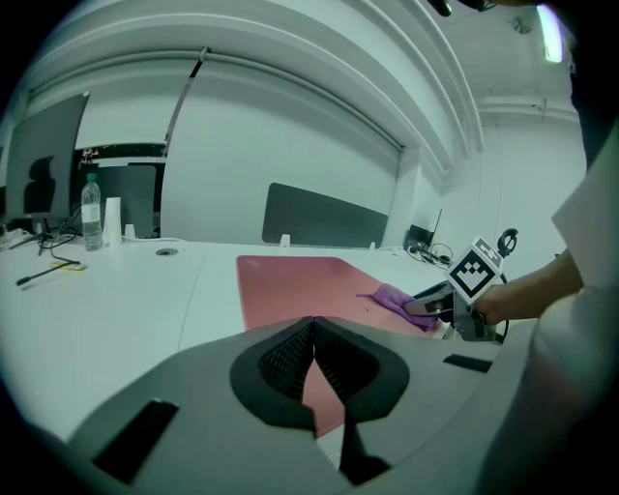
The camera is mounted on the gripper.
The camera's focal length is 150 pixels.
Q1. Let me know the depth of pixel (425, 190).
Options: 2.715 metres | 1.270 metres | 5.803 metres | 12.404 metres
A1. 1.270 metres

Q2. What's the range from the camera to pixel (264, 233)?
Options: 0.553 metres | 0.304 metres
A2. 0.553 metres

Q3. Tell me how much more distant pixel (255, 156) is than pixel (192, 269).
Options: 0.394 metres | 1.588 metres | 0.791 metres | 3.191 metres
A3. 0.394 metres

Q4. Is the cloth at (387, 295) nearer to the point the photo was taken from than pixel (250, 168)?
Options: No | Yes
A4. Yes

Q5. Depth estimate for pixel (279, 182), please.
Options: 1.179 metres | 1.788 metres | 0.778 metres
A5. 0.778 metres

